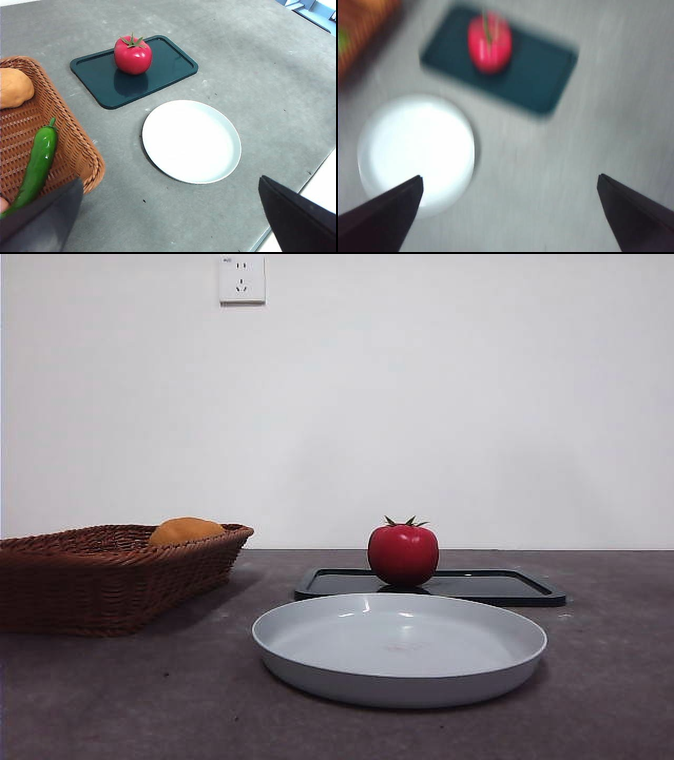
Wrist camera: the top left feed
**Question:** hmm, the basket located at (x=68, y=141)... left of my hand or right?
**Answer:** left

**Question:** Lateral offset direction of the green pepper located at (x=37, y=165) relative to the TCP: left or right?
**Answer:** left

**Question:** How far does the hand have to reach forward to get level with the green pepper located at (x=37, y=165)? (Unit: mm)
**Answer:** 190 millimetres

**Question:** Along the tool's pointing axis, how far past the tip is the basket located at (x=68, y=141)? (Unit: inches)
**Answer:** 9.0 inches

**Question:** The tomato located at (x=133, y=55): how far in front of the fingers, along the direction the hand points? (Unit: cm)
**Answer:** 41.0 centimetres

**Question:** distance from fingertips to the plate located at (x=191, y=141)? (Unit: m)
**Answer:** 0.334 metres

